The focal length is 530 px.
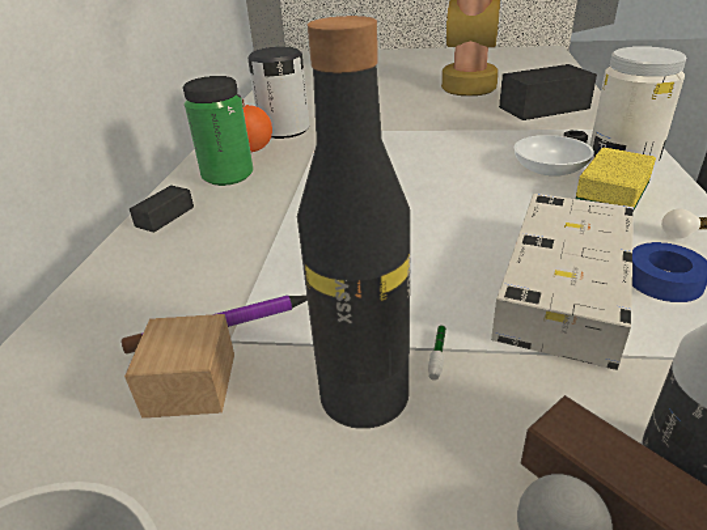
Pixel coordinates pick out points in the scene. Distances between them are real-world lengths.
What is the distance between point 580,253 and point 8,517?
0.379 m

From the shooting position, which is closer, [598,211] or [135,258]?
[598,211]

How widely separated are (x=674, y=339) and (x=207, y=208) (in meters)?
0.460

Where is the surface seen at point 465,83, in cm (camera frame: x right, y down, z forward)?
(18.2, -29.5, 85.5)

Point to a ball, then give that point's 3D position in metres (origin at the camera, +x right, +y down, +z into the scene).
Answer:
(564, 524), at (0.095, 0.116, 0.237)

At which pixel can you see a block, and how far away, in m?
(631,487), 0.255 m

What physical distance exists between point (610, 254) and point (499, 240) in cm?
11.5

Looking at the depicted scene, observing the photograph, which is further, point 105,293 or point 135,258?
point 135,258

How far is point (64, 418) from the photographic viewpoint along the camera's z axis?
13.93 inches

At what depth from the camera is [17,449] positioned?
13.19 inches

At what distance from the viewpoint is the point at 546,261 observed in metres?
0.399

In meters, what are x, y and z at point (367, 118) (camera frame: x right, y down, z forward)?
(0.006, -0.066, 0.238)

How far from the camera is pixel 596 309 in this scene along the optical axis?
0.350 meters

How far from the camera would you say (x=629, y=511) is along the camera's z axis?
9.93 inches

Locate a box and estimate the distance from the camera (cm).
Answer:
(570, 282), 37.6 cm

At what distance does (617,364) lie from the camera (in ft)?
1.162

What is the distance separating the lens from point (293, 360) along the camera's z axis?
0.386 meters

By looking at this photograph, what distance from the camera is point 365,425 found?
33.2 cm

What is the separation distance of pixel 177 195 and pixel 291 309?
0.226 m
